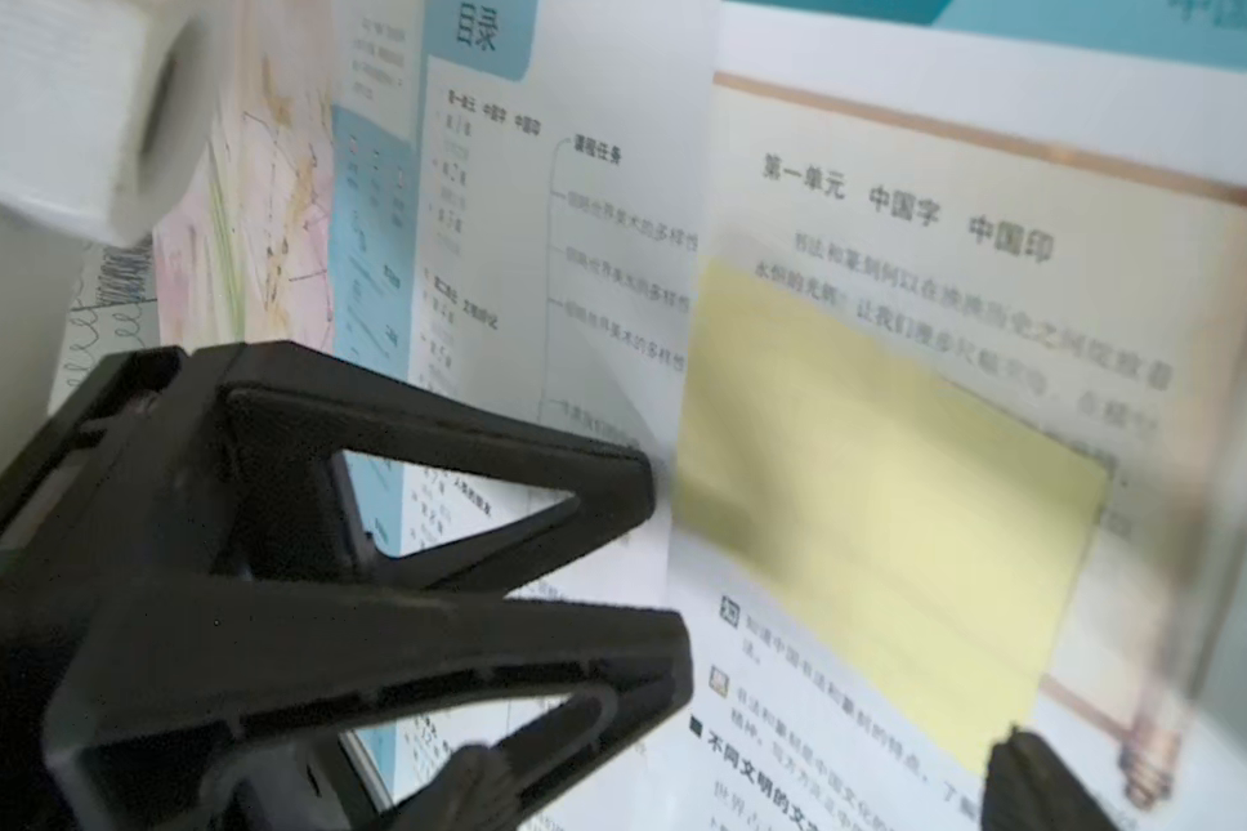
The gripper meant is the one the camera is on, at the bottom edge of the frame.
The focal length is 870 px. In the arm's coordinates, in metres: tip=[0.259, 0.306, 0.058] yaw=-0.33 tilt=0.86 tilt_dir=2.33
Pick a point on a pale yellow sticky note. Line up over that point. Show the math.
Pale yellow sticky note: pixel (908, 513)
Spot straight below the gripper: (972, 636)
Offset right in the image ≈ -0.011 m
Offset up in the image ≈ 0.015 m
Image right, in the arm's axes = (cos(yaw), sin(yaw)) = (cos(-0.33), sin(-0.33)) = (0.946, -0.324)
Image up, in the arm's axes = (-sin(yaw), cos(yaw)) = (0.324, 0.946)
Move = offset right · image right + offset up · image up = -0.011 · (0.946, -0.324) + 0.015 · (0.324, 0.946) = (-0.006, 0.018) m
New position = tip + move = (0.259, 0.306) + (-0.006, 0.018) = (0.253, 0.324) m
Length of the move = √((-0.006)² + 0.018²) = 0.019 m
Already lined up (within 0.02 m)? 0.019 < 0.02, so yes
